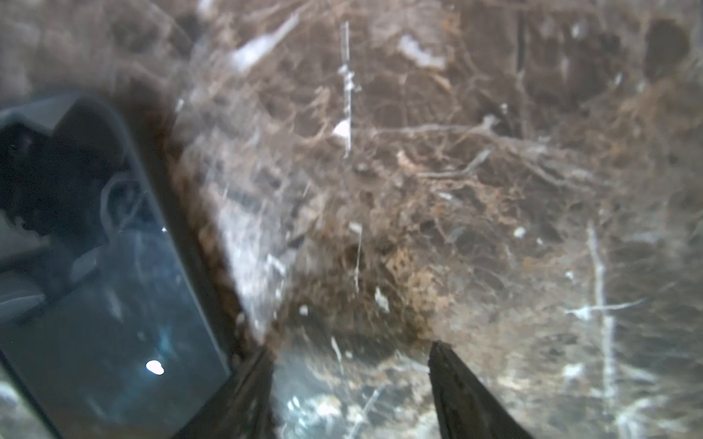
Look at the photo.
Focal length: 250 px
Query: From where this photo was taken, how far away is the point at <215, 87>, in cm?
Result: around 7.6cm
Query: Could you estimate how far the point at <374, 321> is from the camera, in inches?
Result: around 3.8in
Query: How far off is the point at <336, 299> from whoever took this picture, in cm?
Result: around 9.4cm
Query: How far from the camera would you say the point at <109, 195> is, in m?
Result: around 0.078m
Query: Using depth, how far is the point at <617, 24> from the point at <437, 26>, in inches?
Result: around 2.3in
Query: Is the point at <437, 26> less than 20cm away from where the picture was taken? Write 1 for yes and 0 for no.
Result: 1
